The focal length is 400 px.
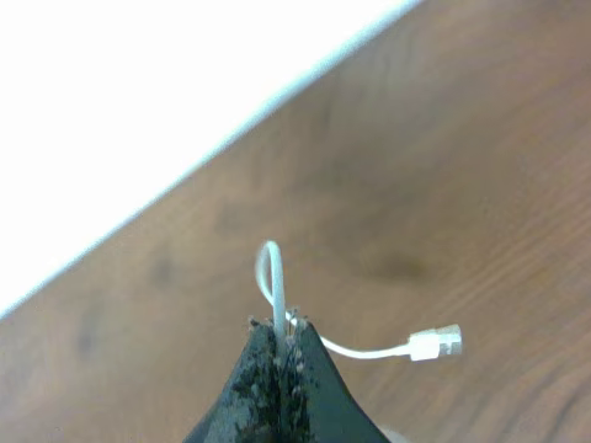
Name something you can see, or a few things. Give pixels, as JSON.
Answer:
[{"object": "smooth white cable", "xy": [275, 277]}]

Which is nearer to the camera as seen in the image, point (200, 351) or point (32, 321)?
point (200, 351)

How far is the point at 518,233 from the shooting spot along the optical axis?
290 millimetres

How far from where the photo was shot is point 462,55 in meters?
0.35

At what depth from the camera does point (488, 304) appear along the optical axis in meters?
0.28

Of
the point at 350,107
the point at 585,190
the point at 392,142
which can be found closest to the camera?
the point at 585,190

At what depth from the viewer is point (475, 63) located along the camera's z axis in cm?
34.5

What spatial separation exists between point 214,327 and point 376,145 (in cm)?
20.5

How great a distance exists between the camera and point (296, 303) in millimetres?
317

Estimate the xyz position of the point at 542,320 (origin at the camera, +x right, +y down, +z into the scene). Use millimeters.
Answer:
(161, 65, 268)

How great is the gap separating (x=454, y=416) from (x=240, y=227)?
0.21 m

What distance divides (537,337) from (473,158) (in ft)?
0.45

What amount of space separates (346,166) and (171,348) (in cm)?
21.5

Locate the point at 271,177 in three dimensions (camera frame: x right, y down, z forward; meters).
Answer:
(-0.022, -0.040, 0.363)

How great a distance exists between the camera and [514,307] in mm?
275

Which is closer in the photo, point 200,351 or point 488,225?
point 488,225

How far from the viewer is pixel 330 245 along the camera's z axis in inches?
12.82

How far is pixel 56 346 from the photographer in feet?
1.20
